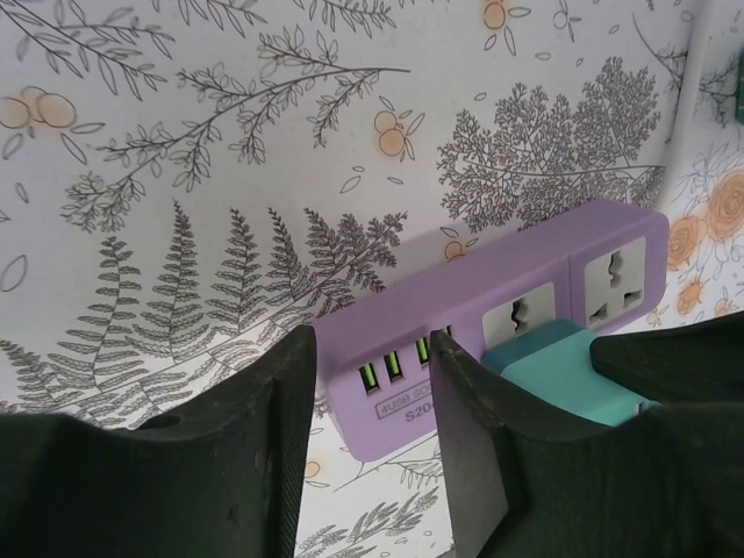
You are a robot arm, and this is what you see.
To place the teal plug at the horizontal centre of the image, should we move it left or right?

Left.

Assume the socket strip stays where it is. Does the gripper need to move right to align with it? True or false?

True.

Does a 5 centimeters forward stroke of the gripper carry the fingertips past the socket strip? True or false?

True.

